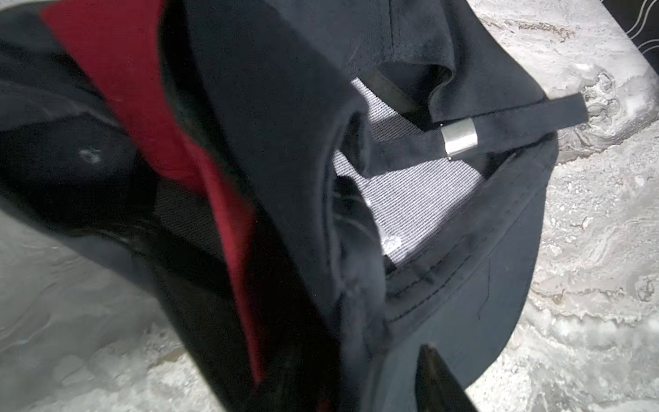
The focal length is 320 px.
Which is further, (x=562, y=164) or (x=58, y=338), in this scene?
(x=562, y=164)

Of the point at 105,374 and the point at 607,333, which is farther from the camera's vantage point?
the point at 607,333

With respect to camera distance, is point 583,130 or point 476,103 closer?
point 476,103

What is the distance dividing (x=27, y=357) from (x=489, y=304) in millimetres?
231

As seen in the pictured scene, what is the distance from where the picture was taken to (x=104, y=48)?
98 mm

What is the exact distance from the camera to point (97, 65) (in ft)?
0.339

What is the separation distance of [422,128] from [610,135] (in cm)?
22.5

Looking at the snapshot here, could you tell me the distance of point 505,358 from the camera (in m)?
0.199

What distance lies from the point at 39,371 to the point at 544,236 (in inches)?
12.09

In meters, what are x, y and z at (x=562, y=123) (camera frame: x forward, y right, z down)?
(0.155, 0.126, -0.042)

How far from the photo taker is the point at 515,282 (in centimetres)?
18.3

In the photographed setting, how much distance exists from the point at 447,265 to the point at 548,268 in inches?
4.82

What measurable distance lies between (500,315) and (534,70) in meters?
0.220

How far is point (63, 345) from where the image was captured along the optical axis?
0.169 metres

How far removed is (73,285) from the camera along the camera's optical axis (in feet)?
0.575

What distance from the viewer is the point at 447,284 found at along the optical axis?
0.152 metres

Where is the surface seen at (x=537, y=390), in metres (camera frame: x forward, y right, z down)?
(0.197, 0.135, 0.111)

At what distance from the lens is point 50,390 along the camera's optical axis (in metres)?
0.164

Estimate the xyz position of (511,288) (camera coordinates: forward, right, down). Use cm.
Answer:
(18.3, 11.0, 4.6)

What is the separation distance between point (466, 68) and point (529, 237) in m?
0.100

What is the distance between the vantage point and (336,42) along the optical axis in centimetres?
14.4

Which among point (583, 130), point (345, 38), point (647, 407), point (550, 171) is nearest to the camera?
point (345, 38)

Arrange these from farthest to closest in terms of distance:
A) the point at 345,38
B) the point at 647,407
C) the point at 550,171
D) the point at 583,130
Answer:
the point at 583,130
the point at 647,407
the point at 550,171
the point at 345,38
